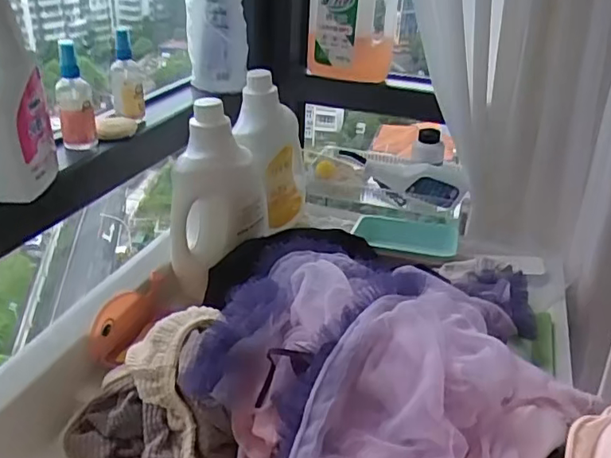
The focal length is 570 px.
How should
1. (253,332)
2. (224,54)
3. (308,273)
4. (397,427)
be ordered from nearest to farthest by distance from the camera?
(397,427)
(253,332)
(308,273)
(224,54)

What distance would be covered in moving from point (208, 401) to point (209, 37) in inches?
23.90

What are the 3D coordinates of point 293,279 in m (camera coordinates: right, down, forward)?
(-0.013, 0.057, 0.649)

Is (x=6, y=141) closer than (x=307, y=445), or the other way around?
(x=307, y=445)

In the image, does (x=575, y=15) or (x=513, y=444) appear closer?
(x=513, y=444)

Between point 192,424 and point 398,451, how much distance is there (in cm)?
21.8

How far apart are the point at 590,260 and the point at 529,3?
1.383 feet

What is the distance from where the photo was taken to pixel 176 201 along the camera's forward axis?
0.819 meters

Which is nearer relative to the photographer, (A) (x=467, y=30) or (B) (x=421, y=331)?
(B) (x=421, y=331)

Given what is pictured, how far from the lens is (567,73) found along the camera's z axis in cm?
93.2

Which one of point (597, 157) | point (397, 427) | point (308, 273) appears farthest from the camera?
point (597, 157)

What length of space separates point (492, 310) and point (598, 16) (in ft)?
1.514

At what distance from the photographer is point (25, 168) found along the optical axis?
1.932 ft

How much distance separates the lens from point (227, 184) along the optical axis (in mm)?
813

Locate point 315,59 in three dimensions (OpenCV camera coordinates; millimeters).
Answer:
(19, -324, 1078)

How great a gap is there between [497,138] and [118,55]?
2.086 feet

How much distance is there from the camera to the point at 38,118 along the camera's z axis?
2.036ft

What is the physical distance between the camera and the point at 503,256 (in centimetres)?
94.1

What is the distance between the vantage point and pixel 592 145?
90.1 centimetres

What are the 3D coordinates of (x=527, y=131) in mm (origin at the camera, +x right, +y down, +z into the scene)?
(399, -175, 1012)

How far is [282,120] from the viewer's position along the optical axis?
3.189 ft

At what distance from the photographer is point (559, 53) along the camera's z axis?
907 millimetres

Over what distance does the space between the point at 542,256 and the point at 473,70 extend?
0.368 meters
